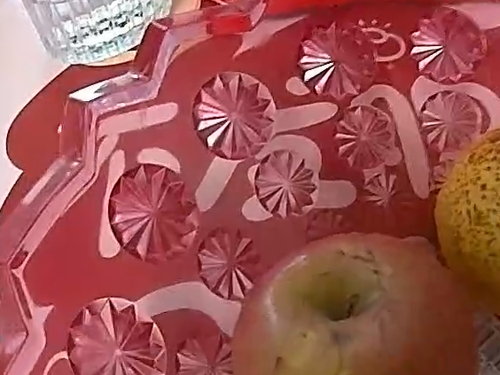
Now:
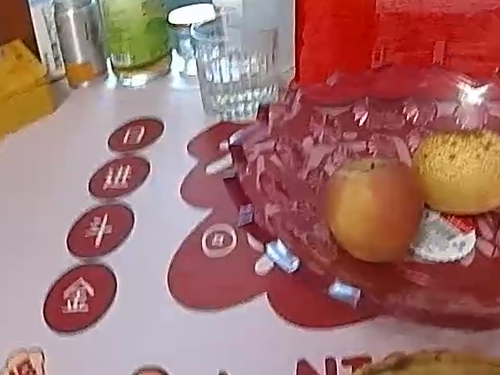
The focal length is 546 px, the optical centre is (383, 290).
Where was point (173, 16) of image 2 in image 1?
out of view
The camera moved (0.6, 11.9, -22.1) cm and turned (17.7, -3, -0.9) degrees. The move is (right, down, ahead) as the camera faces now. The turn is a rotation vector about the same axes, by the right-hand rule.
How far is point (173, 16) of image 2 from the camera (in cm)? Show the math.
In image 1: out of view, so can't triangulate
Depth ≈ 51.4 cm
